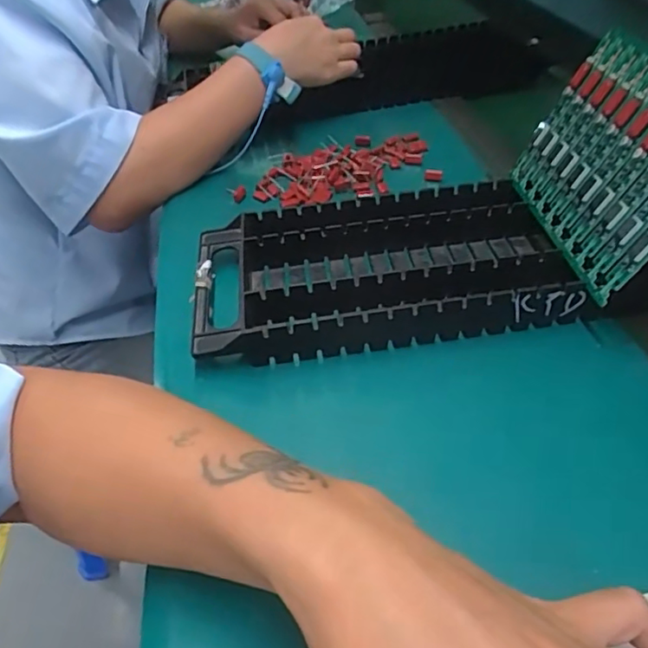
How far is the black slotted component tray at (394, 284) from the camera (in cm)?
41.3
